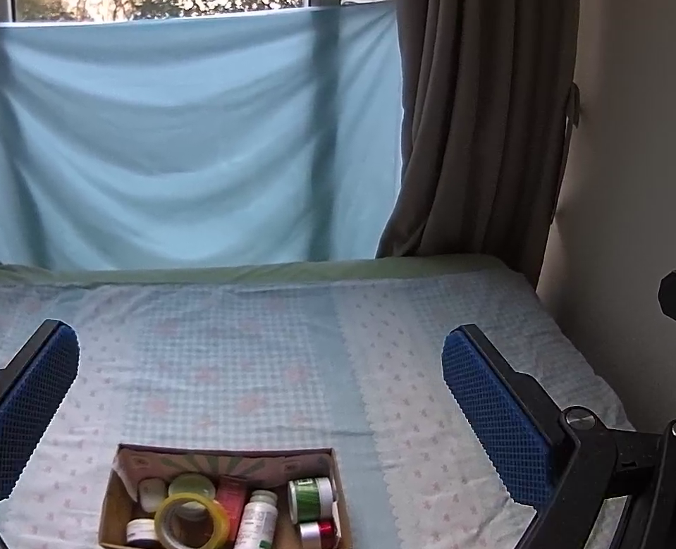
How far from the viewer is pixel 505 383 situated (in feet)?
0.310

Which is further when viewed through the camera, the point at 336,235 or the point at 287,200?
the point at 336,235

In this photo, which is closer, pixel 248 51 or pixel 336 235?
pixel 248 51

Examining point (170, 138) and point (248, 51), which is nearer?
point (248, 51)

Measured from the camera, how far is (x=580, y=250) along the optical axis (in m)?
1.057

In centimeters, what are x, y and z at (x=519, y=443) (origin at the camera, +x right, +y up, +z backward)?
(4.0, -3.8, -8.4)

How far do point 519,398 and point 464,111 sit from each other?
0.957 metres

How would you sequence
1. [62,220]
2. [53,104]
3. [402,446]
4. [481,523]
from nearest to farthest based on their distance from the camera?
[481,523] < [402,446] < [53,104] < [62,220]

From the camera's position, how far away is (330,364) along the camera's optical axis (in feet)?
2.754

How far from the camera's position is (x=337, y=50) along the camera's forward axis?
1.008 metres

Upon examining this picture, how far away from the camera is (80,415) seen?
0.656 meters

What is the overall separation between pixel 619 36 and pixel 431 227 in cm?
69.9

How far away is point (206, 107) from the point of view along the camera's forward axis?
1.020m

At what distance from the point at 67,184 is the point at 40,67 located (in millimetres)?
352

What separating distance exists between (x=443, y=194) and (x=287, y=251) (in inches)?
20.12

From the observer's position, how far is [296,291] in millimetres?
1002

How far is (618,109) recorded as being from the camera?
2.736ft

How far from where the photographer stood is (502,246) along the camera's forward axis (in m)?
1.240

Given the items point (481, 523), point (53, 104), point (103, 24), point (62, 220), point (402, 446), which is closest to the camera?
point (481, 523)

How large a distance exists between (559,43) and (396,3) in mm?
434

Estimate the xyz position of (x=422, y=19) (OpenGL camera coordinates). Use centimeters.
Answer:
(21.3, 55.9, -84.7)

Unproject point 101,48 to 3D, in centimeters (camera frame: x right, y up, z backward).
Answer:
(-58.4, 55.9, -86.5)

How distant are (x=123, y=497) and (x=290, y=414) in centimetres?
32.1
